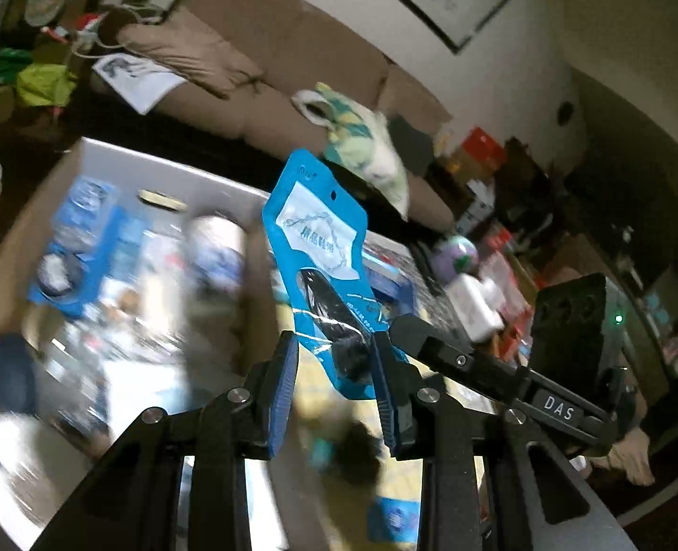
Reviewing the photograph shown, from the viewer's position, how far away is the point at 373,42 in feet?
4.30

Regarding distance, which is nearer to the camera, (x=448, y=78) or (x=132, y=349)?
(x=132, y=349)

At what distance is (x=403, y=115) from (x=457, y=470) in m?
1.76

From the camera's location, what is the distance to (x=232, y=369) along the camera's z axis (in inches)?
10.83

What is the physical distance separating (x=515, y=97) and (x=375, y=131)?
1807 millimetres

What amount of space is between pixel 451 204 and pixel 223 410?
1.80 m

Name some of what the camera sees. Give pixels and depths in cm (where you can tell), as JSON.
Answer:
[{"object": "blue shoelace pouch", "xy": [323, 254], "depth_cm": 16.7}, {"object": "brown sofa", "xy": [289, 84], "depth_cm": 122.6}, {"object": "cardboard box", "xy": [114, 164], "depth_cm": 24.6}, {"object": "blue tissue pack", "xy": [394, 519]}]

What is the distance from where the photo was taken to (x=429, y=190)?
1.62 m

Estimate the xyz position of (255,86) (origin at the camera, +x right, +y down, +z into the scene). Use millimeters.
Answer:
(-369, -837, 1068)

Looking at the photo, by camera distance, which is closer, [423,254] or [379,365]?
[379,365]

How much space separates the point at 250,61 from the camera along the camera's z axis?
100.0 centimetres

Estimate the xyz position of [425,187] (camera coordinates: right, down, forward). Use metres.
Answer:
(0.505, -0.506, 1.596)

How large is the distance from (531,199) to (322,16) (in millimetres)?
2463

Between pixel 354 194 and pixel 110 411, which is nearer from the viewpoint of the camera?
pixel 110 411

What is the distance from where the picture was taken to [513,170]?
213.7 cm

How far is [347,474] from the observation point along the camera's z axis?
29.3 centimetres

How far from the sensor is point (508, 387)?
0.12 m

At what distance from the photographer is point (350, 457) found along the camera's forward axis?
311 mm
